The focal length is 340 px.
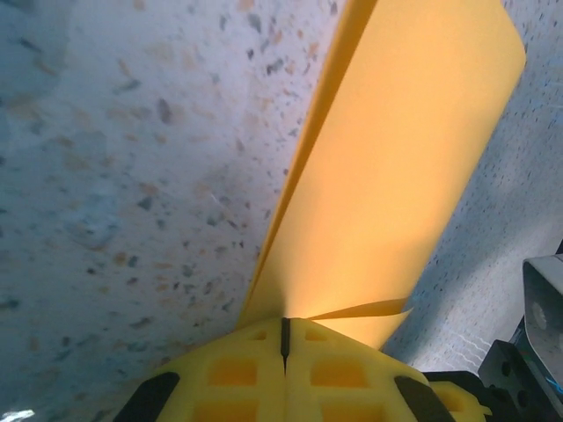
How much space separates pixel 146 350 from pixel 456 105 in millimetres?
114

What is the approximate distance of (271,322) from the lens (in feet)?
0.280

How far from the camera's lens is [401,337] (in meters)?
0.171

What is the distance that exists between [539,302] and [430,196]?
0.201 feet

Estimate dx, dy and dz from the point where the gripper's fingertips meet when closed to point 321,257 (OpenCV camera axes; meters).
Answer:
(0.010, -0.022, 0.000)

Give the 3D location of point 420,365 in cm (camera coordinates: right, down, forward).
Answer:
(9.1, 10.1, 22.1)

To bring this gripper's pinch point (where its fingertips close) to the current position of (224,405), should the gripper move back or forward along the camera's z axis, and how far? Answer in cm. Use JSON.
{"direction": "back", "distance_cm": 3.5}

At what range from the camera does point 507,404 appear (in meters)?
0.140

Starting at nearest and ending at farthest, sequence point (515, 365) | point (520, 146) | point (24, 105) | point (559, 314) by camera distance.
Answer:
1. point (24, 105)
2. point (559, 314)
3. point (515, 365)
4. point (520, 146)

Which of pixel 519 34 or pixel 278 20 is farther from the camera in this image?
pixel 519 34

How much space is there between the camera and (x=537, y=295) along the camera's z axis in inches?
5.17

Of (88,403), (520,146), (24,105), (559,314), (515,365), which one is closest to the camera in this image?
(24,105)

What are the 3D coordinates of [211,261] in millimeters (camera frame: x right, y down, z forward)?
(-14, 10, 70)

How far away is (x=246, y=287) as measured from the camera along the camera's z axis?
0.079 m

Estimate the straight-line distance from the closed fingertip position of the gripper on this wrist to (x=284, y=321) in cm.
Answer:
1.1

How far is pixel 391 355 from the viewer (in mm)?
172

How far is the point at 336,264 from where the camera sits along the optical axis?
10.0 centimetres

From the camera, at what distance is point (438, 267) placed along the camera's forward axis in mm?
168

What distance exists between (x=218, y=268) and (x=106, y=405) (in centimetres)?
3.4

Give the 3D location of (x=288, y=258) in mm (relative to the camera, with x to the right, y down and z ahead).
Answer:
(2, 12, 84)

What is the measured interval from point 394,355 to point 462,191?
0.296 feet

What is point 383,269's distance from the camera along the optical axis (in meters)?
0.123

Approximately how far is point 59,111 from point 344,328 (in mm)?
107

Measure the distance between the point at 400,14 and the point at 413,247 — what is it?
8.4 centimetres

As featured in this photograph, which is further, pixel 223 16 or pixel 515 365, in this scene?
pixel 515 365

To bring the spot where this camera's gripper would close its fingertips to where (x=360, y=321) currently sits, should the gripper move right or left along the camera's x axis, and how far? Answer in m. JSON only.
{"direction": "right", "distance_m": 0.028}

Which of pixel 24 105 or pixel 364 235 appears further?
pixel 364 235
